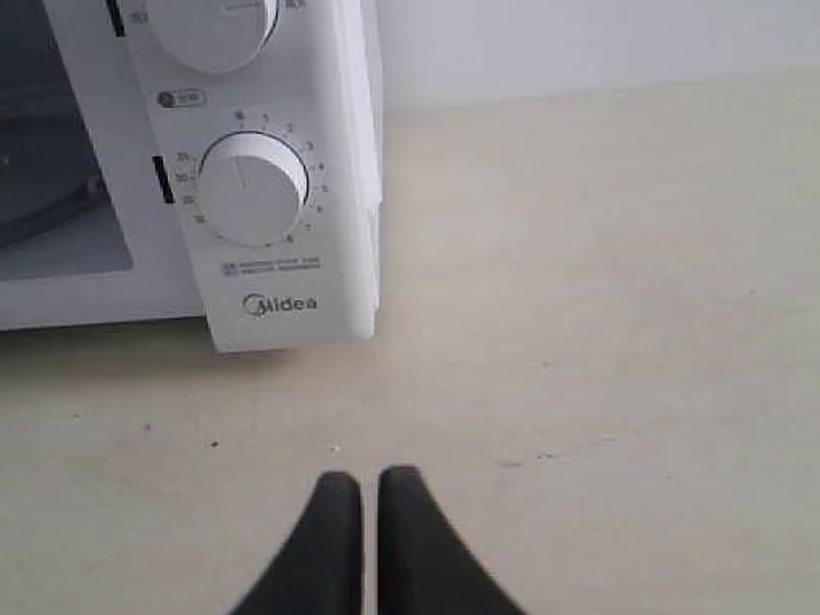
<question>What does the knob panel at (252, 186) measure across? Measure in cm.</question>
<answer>Approx. 4.4 cm</answer>
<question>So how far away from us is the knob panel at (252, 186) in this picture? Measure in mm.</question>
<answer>Approx. 329 mm</answer>
